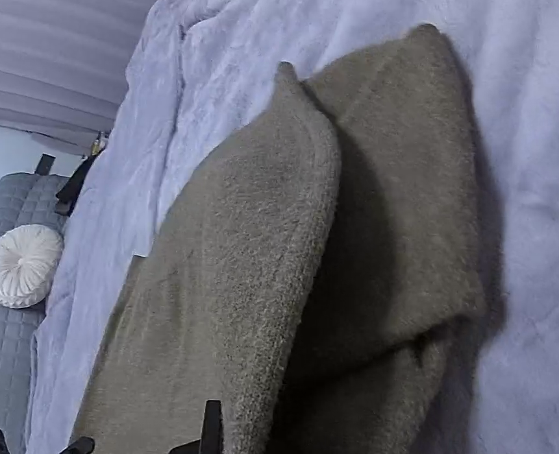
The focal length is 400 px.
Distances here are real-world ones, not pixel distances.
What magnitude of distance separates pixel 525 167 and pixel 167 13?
134.7 centimetres

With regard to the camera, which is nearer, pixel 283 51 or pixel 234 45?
pixel 283 51

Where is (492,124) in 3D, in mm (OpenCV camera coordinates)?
(86, -45, 143)

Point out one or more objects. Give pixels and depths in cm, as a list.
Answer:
- round white cushion (23, 268): 131.7 cm
- garment (241, 259): 14.9 cm

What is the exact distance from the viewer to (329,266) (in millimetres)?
162

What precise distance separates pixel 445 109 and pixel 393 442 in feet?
0.430

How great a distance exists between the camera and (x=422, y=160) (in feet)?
0.511

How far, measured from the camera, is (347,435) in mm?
123

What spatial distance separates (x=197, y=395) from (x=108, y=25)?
6.229 ft

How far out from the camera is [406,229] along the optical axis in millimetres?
146

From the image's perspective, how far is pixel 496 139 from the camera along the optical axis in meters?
0.139

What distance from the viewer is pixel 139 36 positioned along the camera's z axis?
168.2cm

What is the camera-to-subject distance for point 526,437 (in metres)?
0.088

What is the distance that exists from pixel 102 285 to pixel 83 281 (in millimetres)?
286

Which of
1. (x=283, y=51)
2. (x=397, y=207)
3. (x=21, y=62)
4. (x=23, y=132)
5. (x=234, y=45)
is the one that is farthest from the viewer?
(x=23, y=132)

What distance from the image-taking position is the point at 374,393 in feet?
0.411

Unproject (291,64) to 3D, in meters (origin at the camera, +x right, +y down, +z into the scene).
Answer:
(0.011, -0.120, 0.277)

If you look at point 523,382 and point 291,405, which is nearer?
point 523,382
